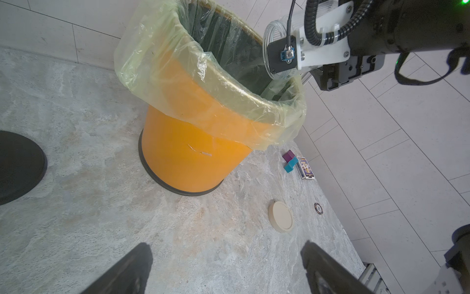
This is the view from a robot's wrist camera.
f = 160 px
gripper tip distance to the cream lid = 40.7 centimetres
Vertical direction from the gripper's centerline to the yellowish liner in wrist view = Up
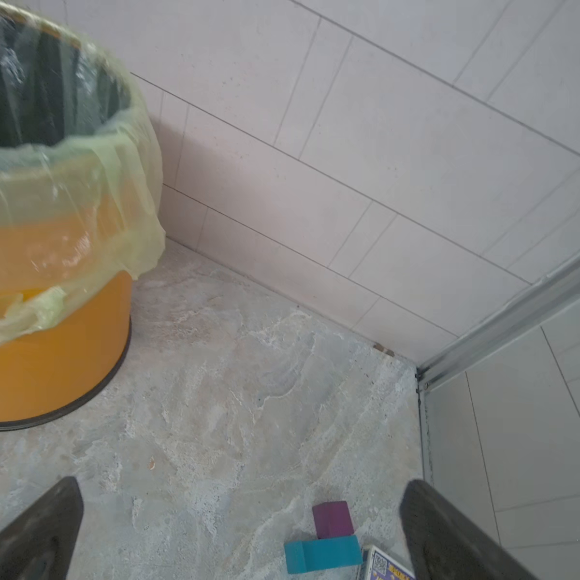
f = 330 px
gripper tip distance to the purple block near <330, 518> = 32.2 centimetres
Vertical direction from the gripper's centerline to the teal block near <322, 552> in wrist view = Down
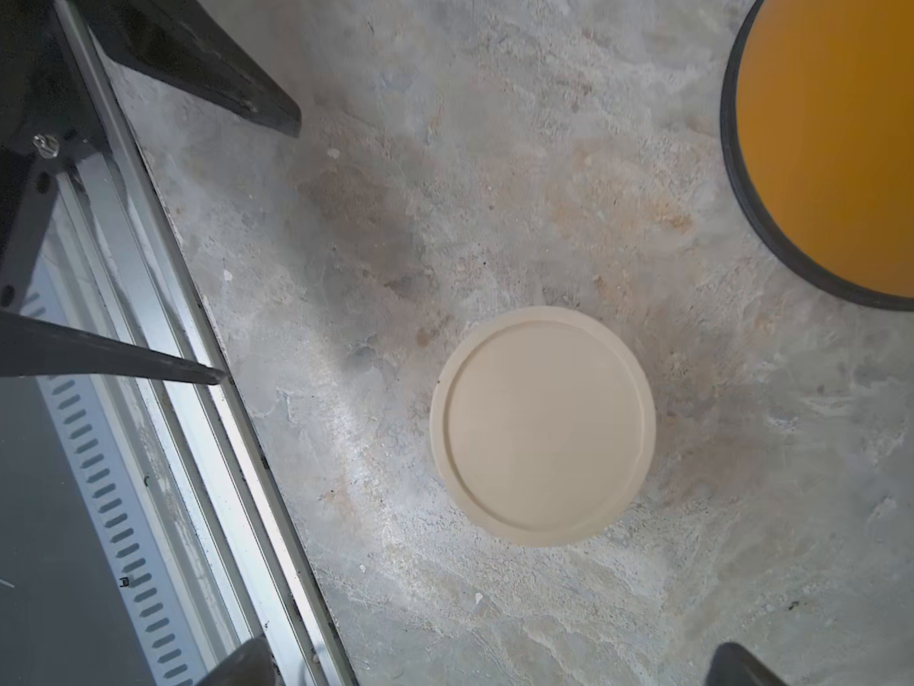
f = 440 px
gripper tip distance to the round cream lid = 8.1 centimetres
